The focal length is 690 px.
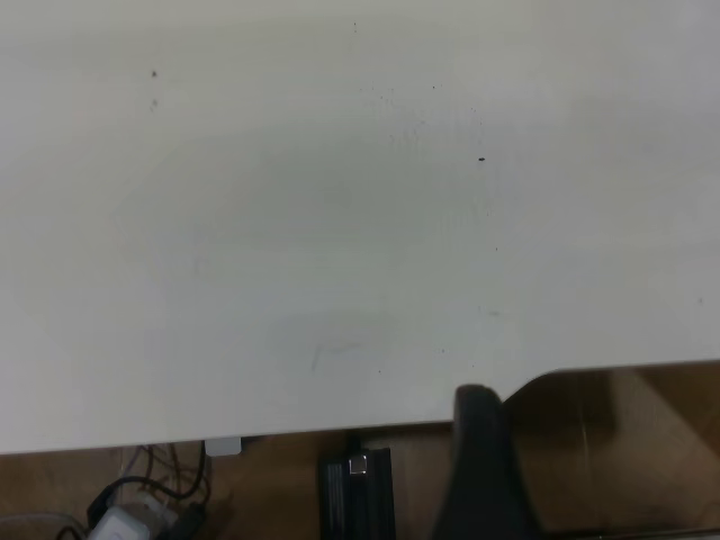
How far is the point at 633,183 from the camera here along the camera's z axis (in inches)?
16.67

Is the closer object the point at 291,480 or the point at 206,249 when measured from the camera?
the point at 206,249

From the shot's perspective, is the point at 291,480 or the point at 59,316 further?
the point at 291,480

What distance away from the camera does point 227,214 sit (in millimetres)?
400

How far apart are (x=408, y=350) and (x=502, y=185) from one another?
4.54 inches

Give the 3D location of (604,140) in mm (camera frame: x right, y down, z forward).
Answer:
(145, -85, 426)

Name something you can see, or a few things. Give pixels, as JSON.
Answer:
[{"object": "power block", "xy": [117, 525]}]

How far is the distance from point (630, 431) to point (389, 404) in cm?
102.5

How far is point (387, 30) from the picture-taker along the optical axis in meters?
0.427

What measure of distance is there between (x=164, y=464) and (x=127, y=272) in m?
0.943

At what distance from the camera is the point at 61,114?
1.323 feet

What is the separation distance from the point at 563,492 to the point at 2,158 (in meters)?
1.116

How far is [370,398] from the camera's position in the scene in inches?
15.40

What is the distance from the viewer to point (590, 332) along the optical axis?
40.8cm

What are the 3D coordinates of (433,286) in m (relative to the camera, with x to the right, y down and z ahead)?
(0.039, 0.005, 0.402)

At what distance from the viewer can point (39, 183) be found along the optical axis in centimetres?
39.6

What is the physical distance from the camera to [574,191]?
419mm
